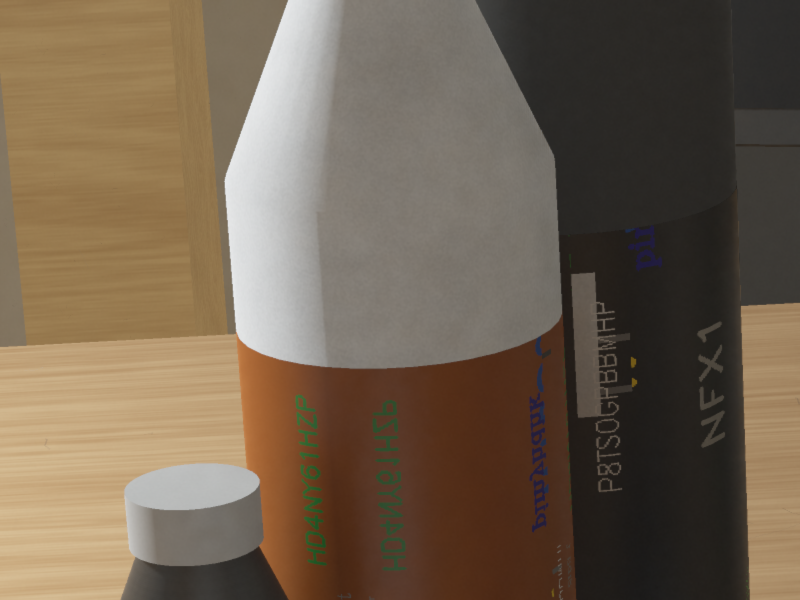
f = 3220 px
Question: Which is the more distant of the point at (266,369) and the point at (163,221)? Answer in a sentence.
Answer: Between the point at (266,369) and the point at (163,221), the object deeper in the scene is the point at (163,221).

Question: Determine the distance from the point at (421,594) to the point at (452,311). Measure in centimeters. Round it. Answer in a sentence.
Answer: The point at (421,594) and the point at (452,311) are 7 cm apart.

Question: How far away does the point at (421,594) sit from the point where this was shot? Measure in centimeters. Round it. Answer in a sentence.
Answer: The point at (421,594) has a depth from the camera of 73 cm.

